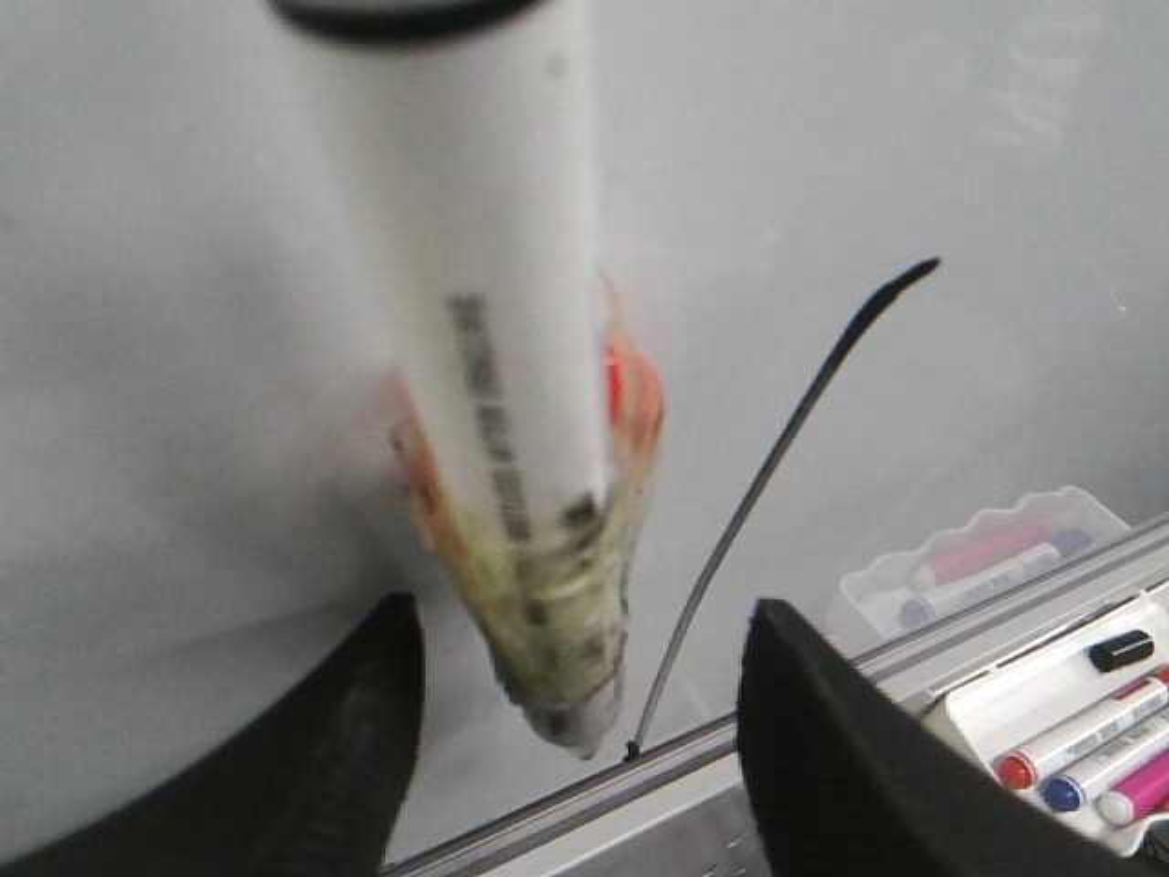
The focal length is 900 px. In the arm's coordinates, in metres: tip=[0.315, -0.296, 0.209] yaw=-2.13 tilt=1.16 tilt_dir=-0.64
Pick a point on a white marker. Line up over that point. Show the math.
White marker: at (1109, 717)
Spot straight below the gripper: (582, 658)
Gap right in the image ≈ 0.328 m
Gap up in the image ≈ 0.157 m (as if seen from straight overhead; perspective puts the point's pixel below the landing spot)
Image right, in the arm's axes = (cos(yaw), sin(yaw)) = (cos(-2.13), sin(-2.13)) = (-0.531, -0.848)
Image up, in the arm's axes = (-sin(yaw), cos(yaw)) = (0.848, -0.531)
Move = gap right × image right + gap up × image up = 0.328 × (-0.531, -0.848) + 0.157 × (0.848, -0.531) = (-0.041, -0.362) m
Target = tip + move = (0.315, -0.296) + (-0.041, -0.362) = (0.274, -0.658) m
Length of the move = √((-0.041)² + (-0.362)²) = 0.364 m
Lined up already (within 0.02 m)? 0.364 ≥ 0.02, so no
